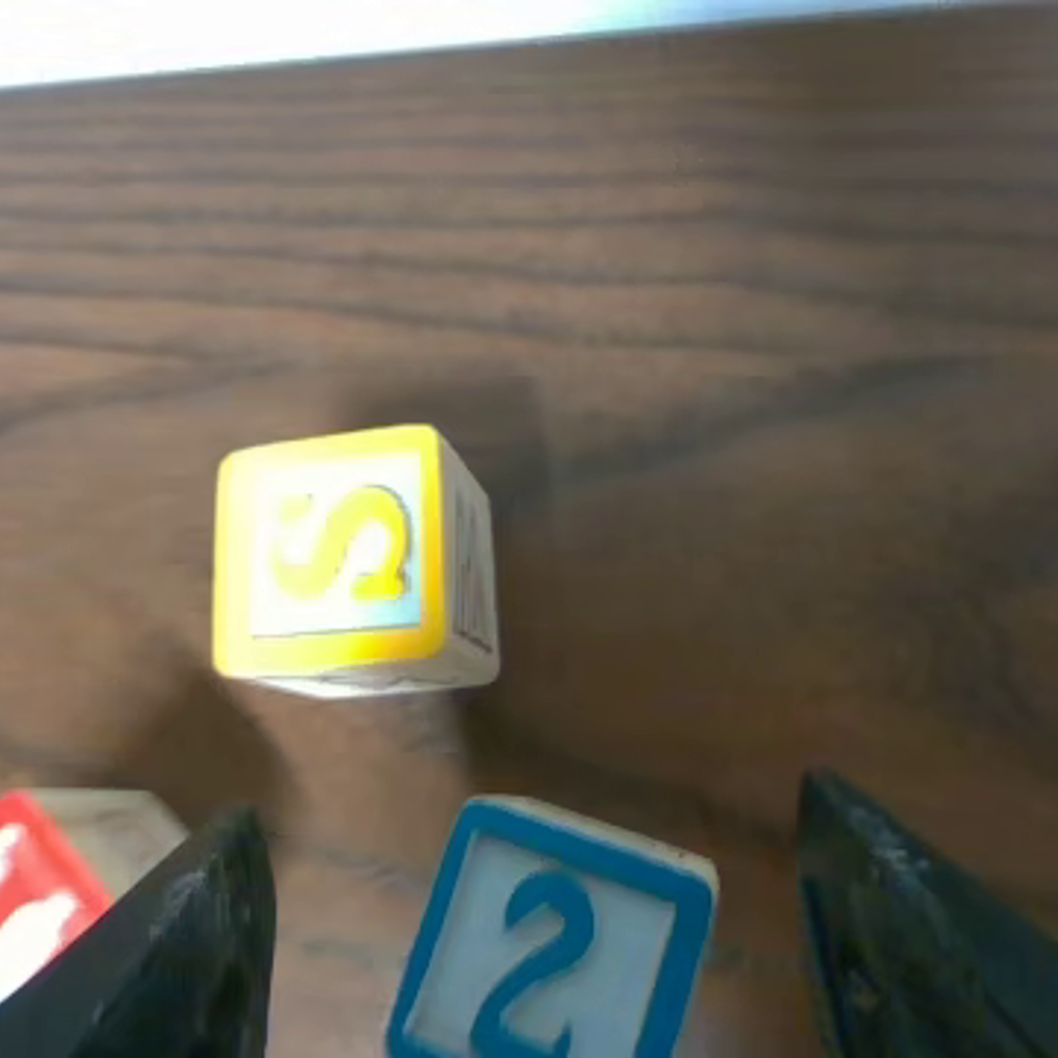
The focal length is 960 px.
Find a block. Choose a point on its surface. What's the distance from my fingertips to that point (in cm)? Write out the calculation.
Where the fingertips would meet: pixel (502, 874), depth: about 9.5 cm
Block: pixel (551, 974), depth: about 10.0 cm
Forward = object depth - fingertip depth = 10.0 - 9.5 = 0.5 cm
Right of the fingertips: about 0.5 cm
Down from the fingertips: about 1.2 cm
Distance = sqrt(forward^2 + right^2 + down^2) = sqrt(0.5^2 + 0.5^2 + 1.2^2) = 1.4 cm
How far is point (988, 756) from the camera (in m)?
0.126
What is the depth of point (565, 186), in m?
0.164
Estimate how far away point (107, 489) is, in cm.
16.5
